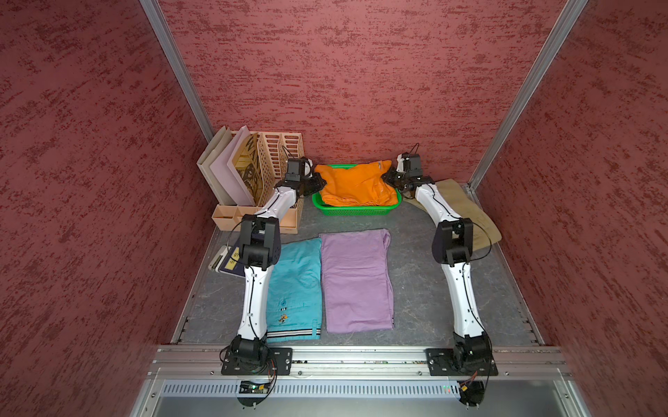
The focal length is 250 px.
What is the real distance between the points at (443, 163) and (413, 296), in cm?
63.7
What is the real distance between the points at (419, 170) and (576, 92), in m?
0.48
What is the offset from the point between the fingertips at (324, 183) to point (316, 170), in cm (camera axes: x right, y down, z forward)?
-4.1, -6.1, 4.2
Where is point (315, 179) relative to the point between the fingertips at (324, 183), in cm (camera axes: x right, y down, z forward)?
-3.0, -0.7, -10.1
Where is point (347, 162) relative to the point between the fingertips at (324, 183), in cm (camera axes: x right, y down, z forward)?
10.0, -10.6, 11.0
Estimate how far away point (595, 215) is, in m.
0.67
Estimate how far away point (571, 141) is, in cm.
74.2
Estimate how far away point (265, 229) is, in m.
0.63
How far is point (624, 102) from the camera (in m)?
0.60
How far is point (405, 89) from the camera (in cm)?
90.4
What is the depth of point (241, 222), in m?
0.64
